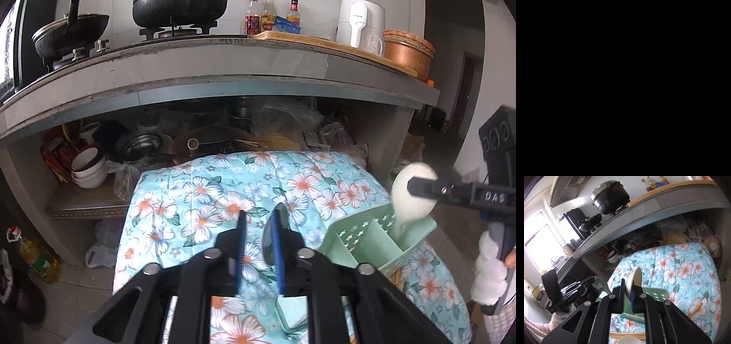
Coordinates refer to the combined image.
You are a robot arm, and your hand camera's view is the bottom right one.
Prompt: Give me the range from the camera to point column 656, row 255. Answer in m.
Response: Its depth is about 0.36 m.

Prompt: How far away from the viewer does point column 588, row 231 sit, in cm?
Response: 77 cm, roughly.

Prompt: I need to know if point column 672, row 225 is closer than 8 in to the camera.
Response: No

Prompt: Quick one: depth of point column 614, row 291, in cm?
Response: Depth: 9 cm.

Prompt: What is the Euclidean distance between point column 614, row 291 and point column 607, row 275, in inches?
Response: Close to 42 in.

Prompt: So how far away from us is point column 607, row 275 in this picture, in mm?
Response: The depth is 1118 mm.

